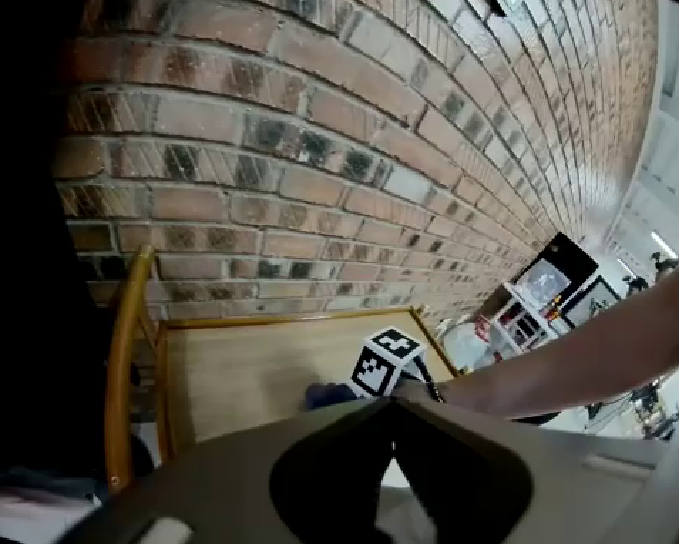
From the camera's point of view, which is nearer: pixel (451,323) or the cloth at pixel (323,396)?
the cloth at pixel (323,396)
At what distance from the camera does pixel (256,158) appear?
29.8 cm
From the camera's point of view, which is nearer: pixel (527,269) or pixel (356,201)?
pixel (356,201)
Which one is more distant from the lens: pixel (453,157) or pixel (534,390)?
pixel (453,157)
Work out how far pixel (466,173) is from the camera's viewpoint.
43.1 cm
